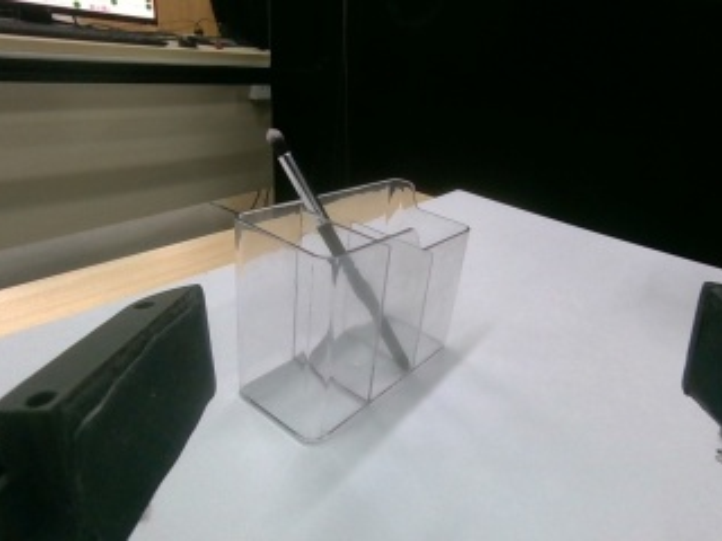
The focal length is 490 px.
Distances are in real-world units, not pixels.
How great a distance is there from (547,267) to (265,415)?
0.319 m

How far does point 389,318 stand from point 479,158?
1185mm

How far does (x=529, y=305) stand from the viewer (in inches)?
15.32

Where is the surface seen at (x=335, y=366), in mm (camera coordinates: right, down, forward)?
(-11, 44, 224)

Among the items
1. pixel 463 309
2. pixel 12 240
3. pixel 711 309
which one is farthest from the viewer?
pixel 12 240

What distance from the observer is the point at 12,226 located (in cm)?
133.3

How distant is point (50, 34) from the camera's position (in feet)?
4.275

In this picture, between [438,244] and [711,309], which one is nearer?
[711,309]

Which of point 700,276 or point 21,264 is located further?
point 21,264

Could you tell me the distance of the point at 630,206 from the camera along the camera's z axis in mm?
1115

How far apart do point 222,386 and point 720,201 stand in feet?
3.715

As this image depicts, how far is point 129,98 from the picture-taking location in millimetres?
1436

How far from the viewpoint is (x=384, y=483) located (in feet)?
0.732

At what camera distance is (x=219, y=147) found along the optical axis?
5.667 ft

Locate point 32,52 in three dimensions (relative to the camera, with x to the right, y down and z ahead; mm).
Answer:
(-781, -521, 1230)

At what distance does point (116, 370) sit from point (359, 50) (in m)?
1.531

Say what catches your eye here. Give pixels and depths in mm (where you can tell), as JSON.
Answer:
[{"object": "stick", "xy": [339, 246]}, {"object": "box", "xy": [350, 305], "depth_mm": 216}]

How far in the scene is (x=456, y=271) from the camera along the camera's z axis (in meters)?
0.295
